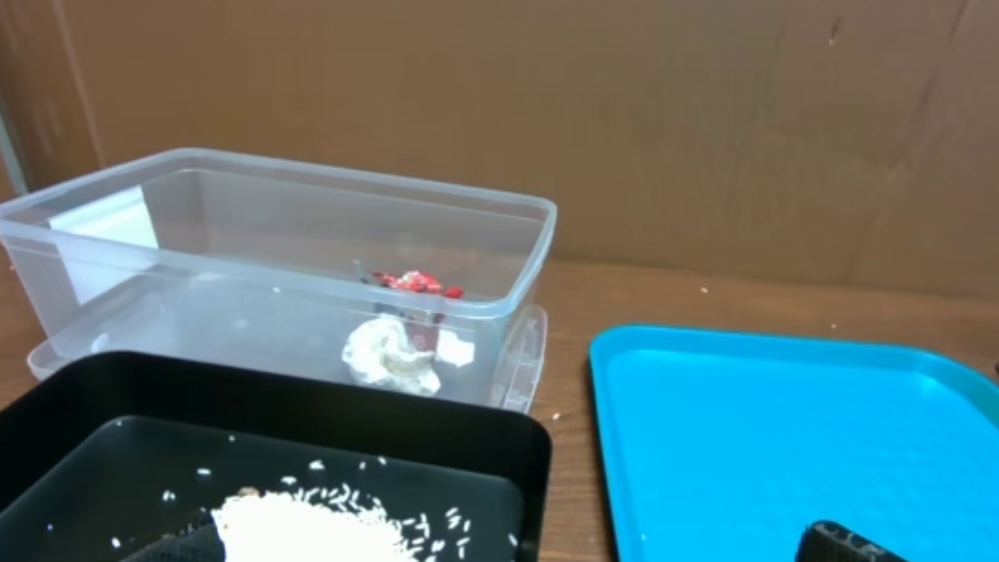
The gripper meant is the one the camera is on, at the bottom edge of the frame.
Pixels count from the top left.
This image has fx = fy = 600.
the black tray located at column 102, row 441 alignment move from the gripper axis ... 23 cm to the left, 13 cm down
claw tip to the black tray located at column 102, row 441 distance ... 33 cm
